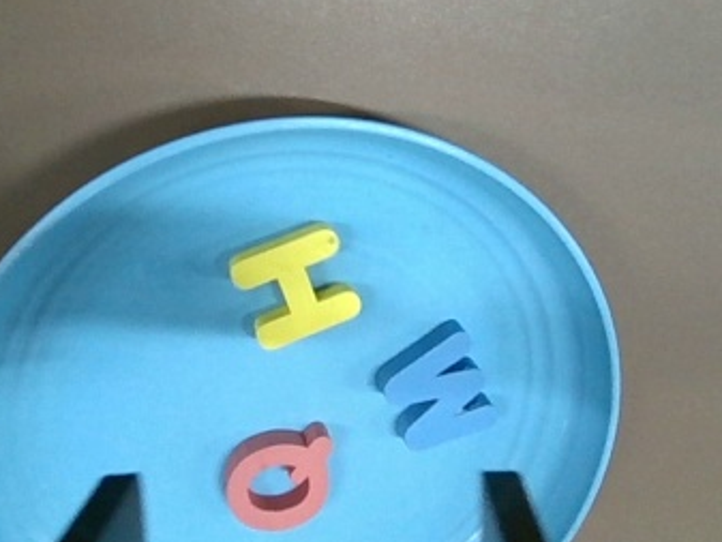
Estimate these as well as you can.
- Within 4 cm, is the end effector aimed at the blue plate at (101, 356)? (yes/no)
- No.
- How much further along its pointing direction must the tool tip go to reach the level of the blue plate in centimeters?
- 7.6 cm.
